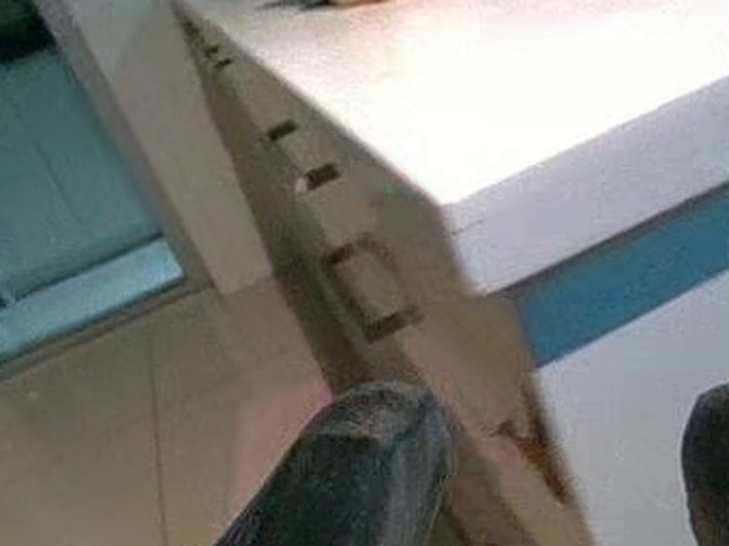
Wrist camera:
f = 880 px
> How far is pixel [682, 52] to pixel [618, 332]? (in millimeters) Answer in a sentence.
The real-world distance between pixel [682, 52] and pixel [618, 332] is approximately 102 millimeters.
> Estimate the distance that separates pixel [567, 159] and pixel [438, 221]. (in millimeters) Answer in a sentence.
The 3D distance between pixel [567, 159] and pixel [438, 221] comes to 43 millimeters.
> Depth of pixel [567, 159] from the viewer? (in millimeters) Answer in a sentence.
Seen from the camera, pixel [567, 159] lies at a depth of 261 millimeters.
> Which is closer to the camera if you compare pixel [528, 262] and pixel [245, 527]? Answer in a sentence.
Depth-wise, of pixel [528, 262] and pixel [245, 527], the nearer is pixel [245, 527].
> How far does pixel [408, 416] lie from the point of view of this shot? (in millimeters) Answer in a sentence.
Seen from the camera, pixel [408, 416] lies at a depth of 87 millimeters.
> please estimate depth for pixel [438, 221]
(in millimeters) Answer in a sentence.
Pixel [438, 221] appears at a camera distance of 267 millimeters.
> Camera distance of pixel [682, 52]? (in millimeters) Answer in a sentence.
The camera sees pixel [682, 52] at a depth of 299 millimeters.
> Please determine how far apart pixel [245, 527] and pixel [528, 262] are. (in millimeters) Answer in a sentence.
The Euclidean distance from pixel [245, 527] to pixel [528, 262] measures 207 millimeters.
